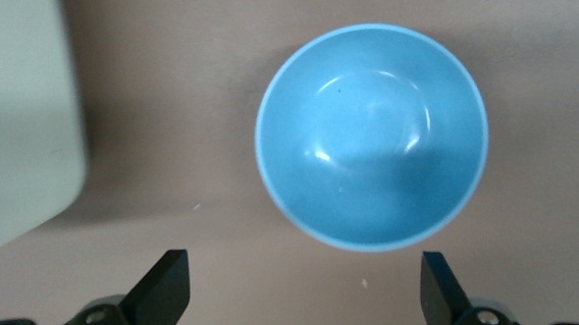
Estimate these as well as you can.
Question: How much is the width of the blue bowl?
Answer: 13.7 cm

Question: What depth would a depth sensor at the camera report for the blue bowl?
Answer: 27.5 cm

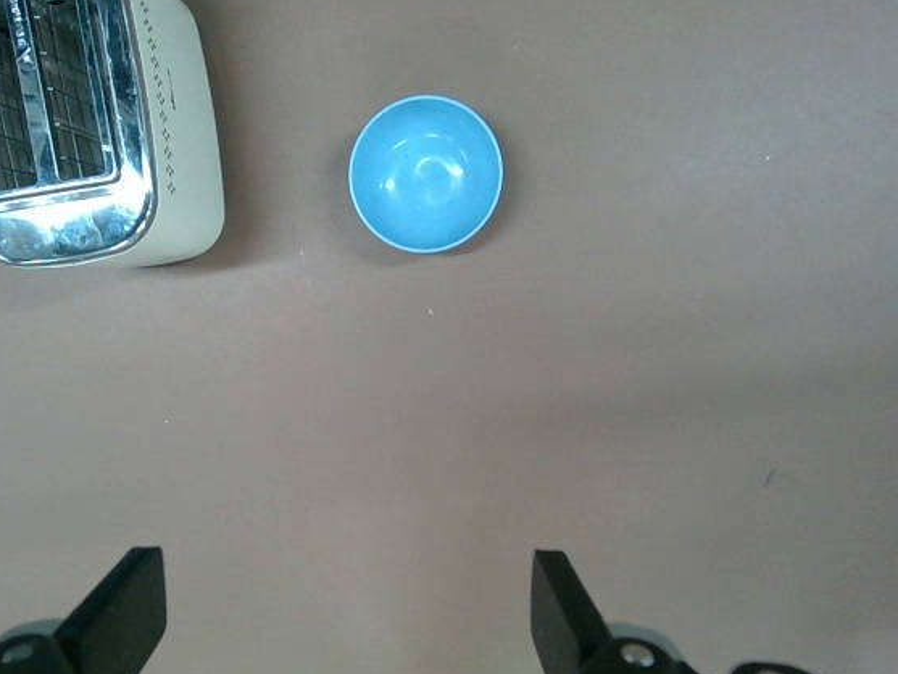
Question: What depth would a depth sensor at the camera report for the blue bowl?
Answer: 58.8 cm

